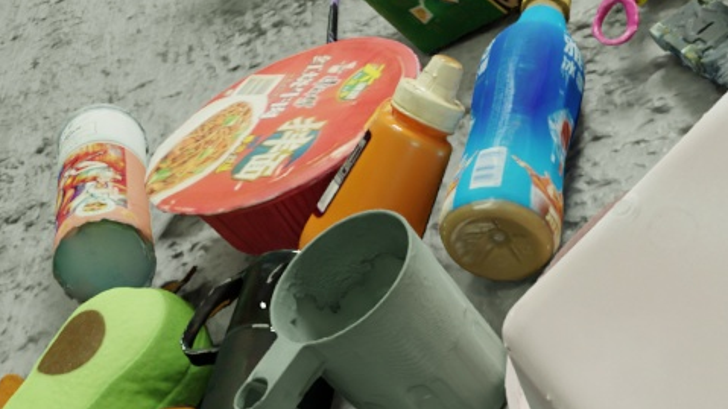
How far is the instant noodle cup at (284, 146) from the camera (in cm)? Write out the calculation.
Opposite edges: (385, 38), (236, 249)
True size parallel to the image plane ≈ 16.7 cm
Size in the image = √((385 - 236)² + (249 - 38)²) = 258 px
Focal length ≈ 1390 px
Depth = focal length × true size / size in the image = 1390 × 16.7 / 258 = 90.0 cm
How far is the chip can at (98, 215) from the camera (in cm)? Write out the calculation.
Opposite edges: (100, 105), (100, 293)
True size parallel to the image plane ≈ 13.7 cm
Size in the image = 293 - 105 = 188 px
Depth = focal length × true size / size in the image = 1390 × 13.7 / 188 = 101.3 cm
